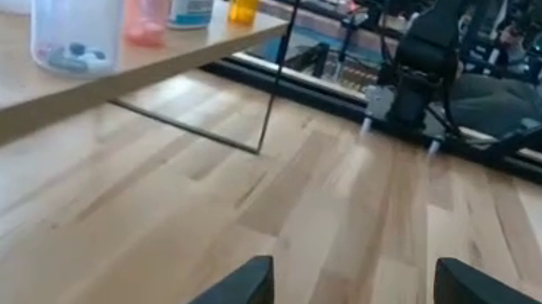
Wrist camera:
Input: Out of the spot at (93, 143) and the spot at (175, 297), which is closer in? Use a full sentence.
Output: Comparing how far the spot at (93, 143) and the spot at (175, 297) are from the camera, the nearer is the spot at (175, 297).
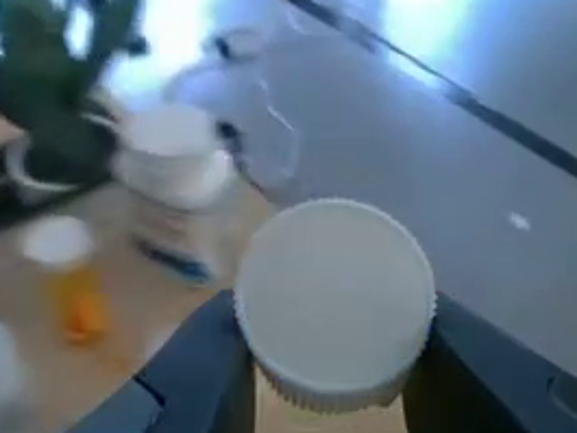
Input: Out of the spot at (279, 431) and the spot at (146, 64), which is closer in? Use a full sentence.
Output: Comparing how far the spot at (279, 431) and the spot at (146, 64) are from the camera, the nearer is the spot at (279, 431).
